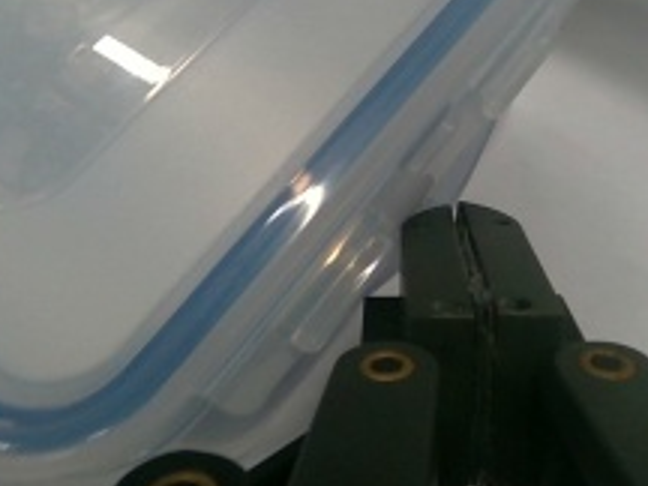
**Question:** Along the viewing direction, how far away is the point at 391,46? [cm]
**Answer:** 16.9cm

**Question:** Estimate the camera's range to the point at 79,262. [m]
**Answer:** 0.150m

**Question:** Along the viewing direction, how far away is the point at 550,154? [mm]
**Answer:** 153mm

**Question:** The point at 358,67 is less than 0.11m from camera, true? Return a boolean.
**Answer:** false

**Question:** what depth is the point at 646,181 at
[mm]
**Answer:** 147mm

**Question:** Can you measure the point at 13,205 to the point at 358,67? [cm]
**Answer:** 8.9cm

